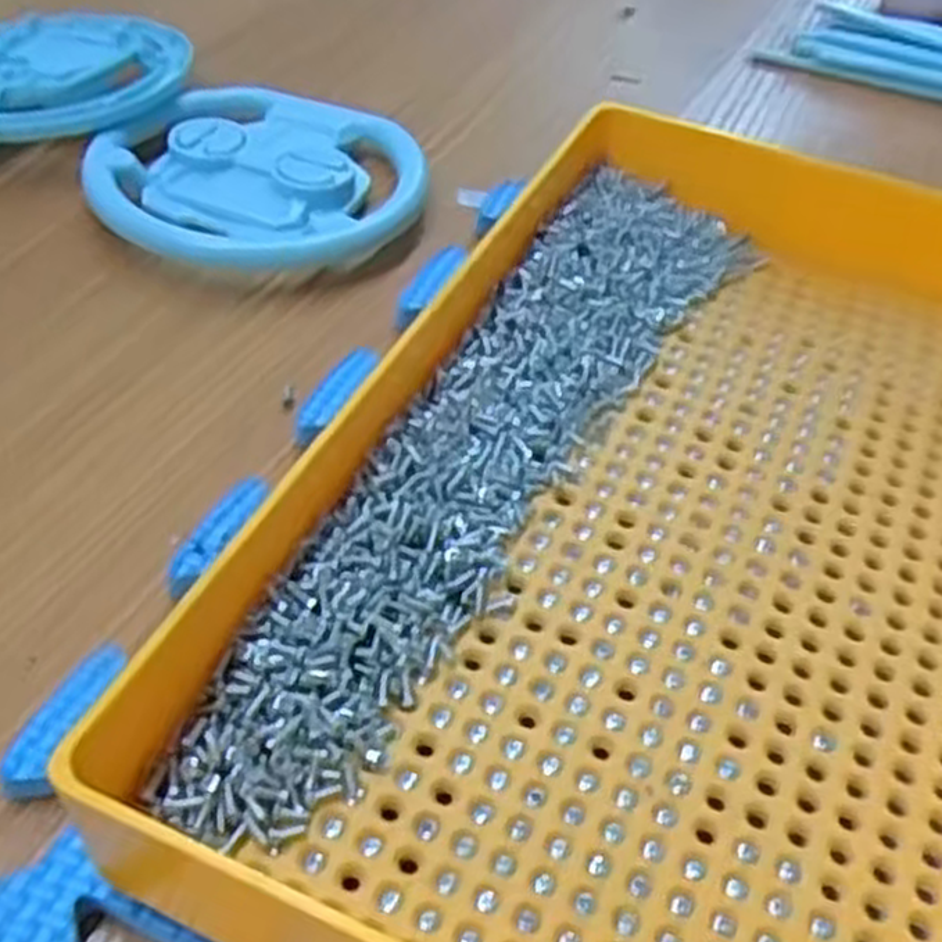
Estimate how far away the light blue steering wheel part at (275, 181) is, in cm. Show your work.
Edge pixels: (80, 181), (428, 181)
Actual size ≈ 10.9 cm
Apparent size = 428 - 80 = 348 px
Focal length ≈ 1110 px
Distance = focal length * actual size / apparent size = 1110 * 10.9 / 348 = 34.8 cm
